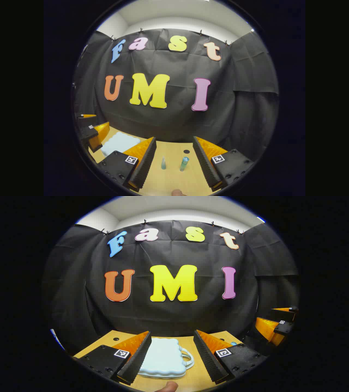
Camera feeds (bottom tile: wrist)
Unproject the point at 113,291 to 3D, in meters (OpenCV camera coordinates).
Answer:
(-0.484, -0.036, 0.573)

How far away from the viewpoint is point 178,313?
59.3 centimetres

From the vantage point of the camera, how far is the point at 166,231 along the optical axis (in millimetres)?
560

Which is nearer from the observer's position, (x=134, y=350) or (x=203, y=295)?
(x=134, y=350)

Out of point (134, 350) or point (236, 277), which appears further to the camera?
point (236, 277)

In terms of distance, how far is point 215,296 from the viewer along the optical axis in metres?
0.595

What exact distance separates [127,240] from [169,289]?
0.654 meters

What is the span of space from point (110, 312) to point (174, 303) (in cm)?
53.9

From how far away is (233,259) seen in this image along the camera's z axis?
56.6cm

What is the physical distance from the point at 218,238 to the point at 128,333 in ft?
4.141

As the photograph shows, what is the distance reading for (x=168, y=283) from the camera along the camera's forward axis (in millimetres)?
585

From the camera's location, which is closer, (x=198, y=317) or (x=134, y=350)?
(x=134, y=350)

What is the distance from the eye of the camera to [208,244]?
1.919 feet

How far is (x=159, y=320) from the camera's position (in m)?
0.590

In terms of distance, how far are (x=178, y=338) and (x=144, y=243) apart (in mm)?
905

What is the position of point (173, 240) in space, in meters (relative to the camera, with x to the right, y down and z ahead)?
(-0.002, -0.507, 0.570)

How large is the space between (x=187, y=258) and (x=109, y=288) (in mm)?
682

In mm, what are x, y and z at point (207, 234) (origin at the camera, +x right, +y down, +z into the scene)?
(315, -657, 583)

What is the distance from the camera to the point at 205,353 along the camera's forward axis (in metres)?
0.073

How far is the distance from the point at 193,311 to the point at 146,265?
51.0 cm
